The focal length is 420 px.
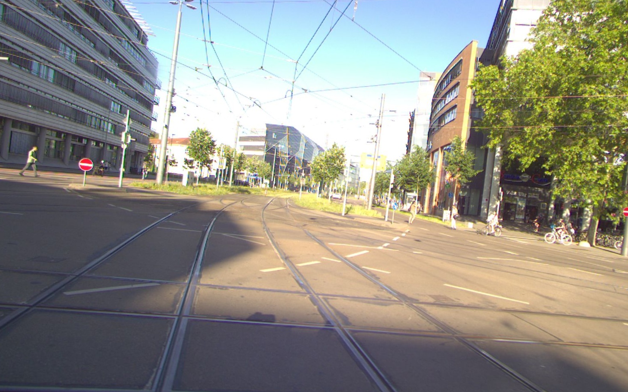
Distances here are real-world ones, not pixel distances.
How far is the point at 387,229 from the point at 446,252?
7322mm

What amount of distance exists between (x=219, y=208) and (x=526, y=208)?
1814 inches

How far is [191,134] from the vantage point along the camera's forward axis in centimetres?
4344

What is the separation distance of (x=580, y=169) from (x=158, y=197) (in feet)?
98.8

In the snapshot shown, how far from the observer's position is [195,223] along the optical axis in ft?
42.9

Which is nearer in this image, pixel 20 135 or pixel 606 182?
pixel 606 182

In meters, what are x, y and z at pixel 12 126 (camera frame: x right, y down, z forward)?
(-29.02, -6.41, 43.31)

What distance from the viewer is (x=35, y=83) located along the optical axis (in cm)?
4559

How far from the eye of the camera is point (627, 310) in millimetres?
7367

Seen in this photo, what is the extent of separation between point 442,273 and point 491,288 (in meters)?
1.26

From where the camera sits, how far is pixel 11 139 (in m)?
44.9

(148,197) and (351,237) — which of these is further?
(148,197)

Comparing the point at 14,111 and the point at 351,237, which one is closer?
the point at 351,237

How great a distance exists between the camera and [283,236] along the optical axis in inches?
489

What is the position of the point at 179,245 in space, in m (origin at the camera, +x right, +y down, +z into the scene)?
(-2.66, 0.95, 8.67)

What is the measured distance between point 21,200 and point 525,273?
14620 millimetres

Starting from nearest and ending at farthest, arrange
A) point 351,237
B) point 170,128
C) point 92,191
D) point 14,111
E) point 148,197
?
point 351,237 < point 92,191 < point 148,197 < point 170,128 < point 14,111

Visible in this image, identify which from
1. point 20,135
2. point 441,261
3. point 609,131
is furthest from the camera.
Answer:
point 20,135

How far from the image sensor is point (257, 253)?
887cm

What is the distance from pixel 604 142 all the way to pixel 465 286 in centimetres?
2736

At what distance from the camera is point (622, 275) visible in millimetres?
13353

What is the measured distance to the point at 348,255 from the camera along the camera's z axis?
10151mm

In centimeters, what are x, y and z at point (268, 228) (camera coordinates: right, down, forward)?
(-152, 105, 1456)
